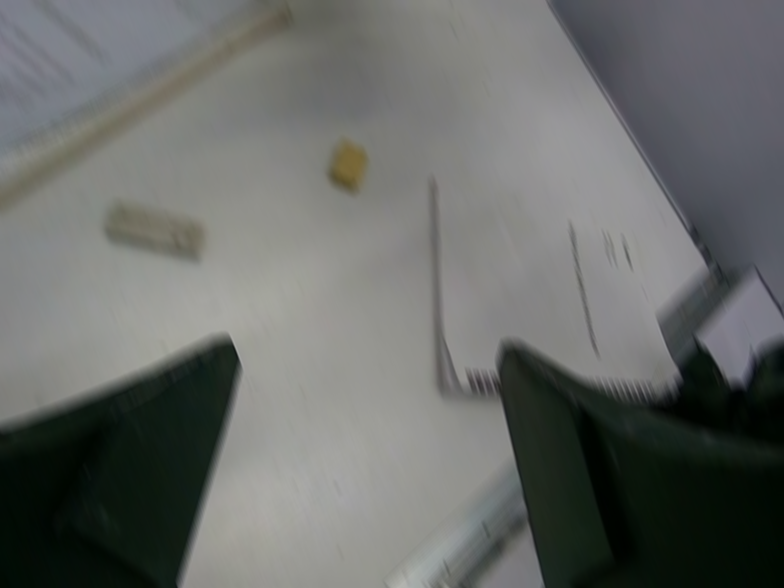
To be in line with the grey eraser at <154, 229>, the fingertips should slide 13.5 cm to the left.
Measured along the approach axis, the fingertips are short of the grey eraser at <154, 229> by 13.6 cm.
